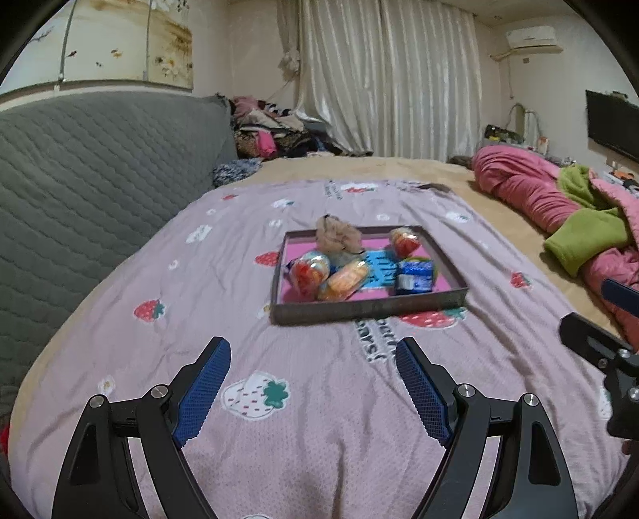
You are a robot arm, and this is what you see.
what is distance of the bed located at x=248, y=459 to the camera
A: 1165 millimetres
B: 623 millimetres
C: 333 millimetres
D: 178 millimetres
D
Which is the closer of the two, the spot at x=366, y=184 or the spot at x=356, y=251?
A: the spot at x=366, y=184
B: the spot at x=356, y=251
B
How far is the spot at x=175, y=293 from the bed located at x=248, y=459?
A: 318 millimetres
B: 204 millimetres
A
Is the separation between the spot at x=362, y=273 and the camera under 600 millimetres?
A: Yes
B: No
A
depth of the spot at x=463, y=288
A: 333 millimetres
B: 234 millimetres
A
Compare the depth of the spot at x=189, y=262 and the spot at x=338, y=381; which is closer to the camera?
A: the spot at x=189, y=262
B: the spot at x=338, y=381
B
